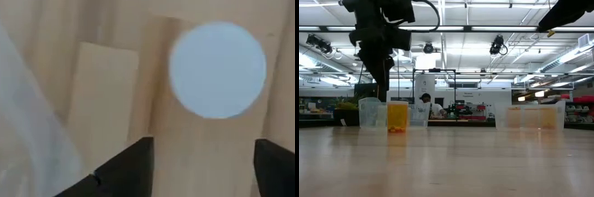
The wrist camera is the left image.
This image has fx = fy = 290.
Does the white cap near 217,70 measure wider than 2 cm across? True or false? Answer: True.
